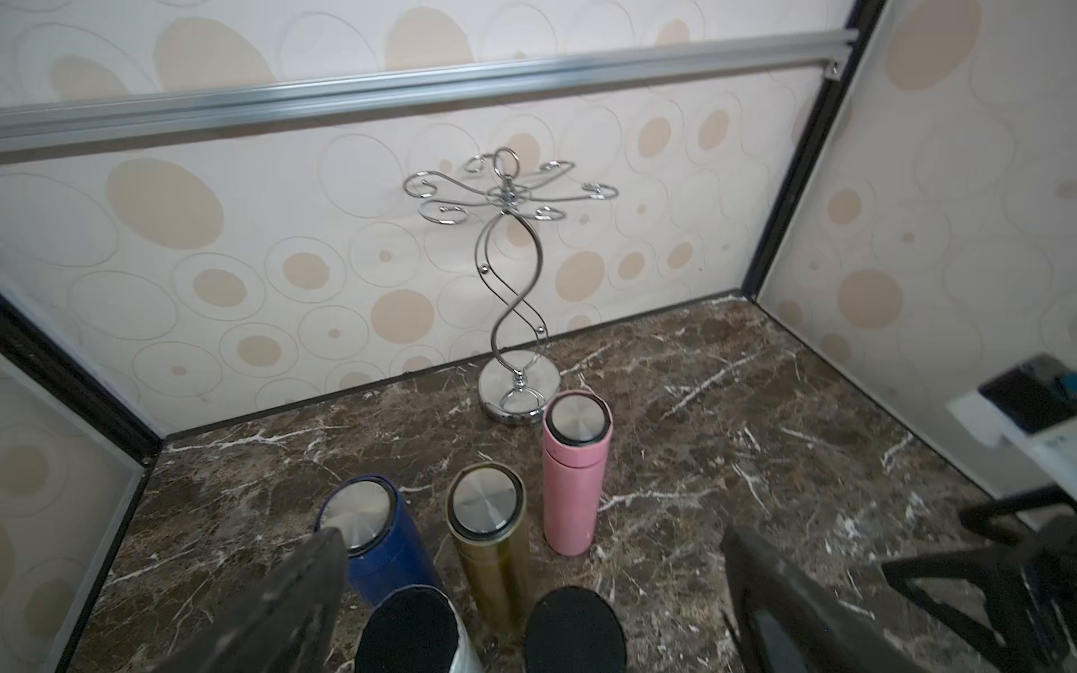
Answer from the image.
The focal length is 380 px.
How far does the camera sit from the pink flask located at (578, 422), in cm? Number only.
34
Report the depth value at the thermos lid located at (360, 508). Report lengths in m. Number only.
0.28
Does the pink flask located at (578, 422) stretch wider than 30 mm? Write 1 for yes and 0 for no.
1
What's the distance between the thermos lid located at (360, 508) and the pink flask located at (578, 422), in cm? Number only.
19
